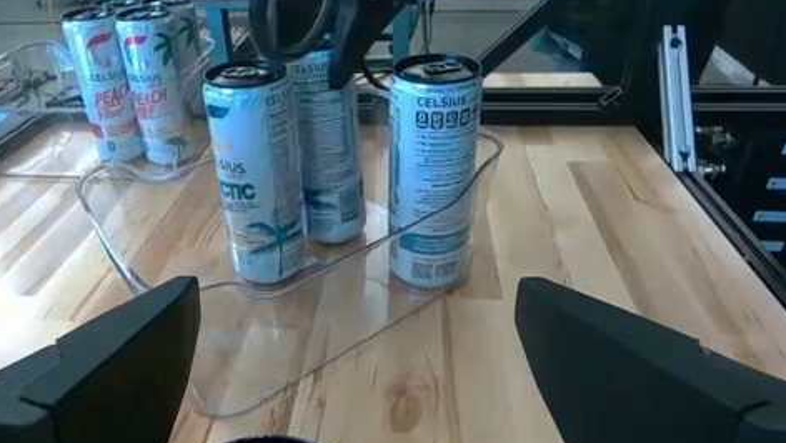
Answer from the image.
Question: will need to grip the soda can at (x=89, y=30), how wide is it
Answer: roughly 4.9 cm

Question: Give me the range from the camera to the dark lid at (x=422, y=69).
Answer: roughly 33.9 cm

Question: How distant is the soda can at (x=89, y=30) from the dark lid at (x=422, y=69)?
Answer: roughly 35.7 cm

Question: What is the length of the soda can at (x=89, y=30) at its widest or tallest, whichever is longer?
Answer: roughly 15.9 cm

